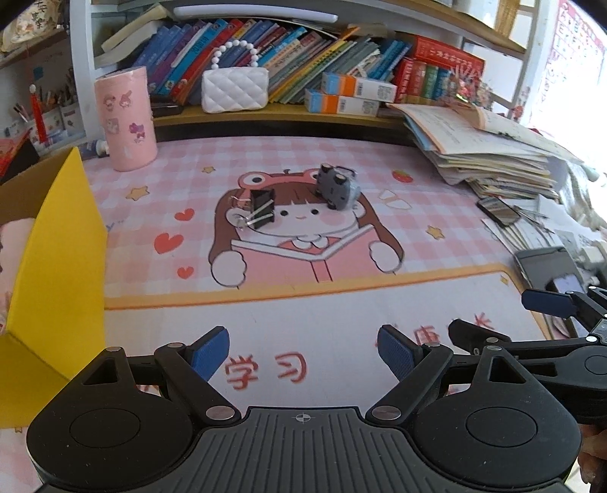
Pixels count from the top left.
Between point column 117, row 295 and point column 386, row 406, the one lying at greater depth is point column 117, row 295.
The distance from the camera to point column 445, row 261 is 0.301 metres.
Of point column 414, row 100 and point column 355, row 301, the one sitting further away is point column 414, row 100.
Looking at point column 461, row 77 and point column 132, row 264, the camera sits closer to point column 132, row 264.
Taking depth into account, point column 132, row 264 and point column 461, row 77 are 0.714 metres apart.
